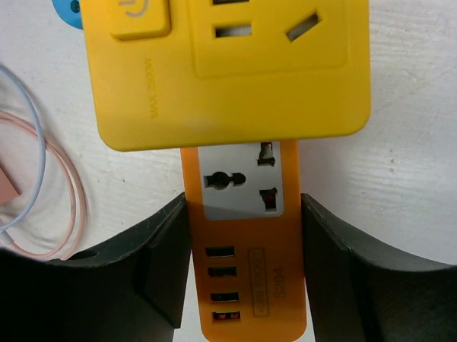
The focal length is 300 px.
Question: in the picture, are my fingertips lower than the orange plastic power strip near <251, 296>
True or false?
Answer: False

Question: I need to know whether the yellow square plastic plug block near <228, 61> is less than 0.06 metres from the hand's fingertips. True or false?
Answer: False

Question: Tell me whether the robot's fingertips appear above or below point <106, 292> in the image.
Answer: Above

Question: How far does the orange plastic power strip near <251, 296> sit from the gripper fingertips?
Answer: Roughly 0.044 metres

